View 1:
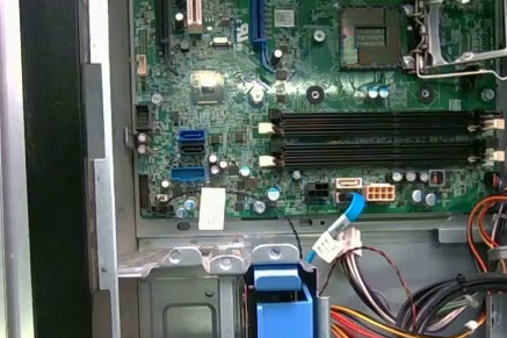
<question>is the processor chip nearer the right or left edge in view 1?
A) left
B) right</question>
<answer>B)</answer>
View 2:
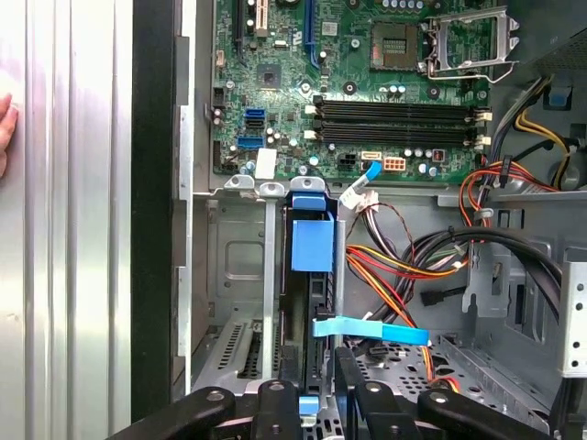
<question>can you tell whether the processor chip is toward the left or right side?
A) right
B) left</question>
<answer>A)</answer>
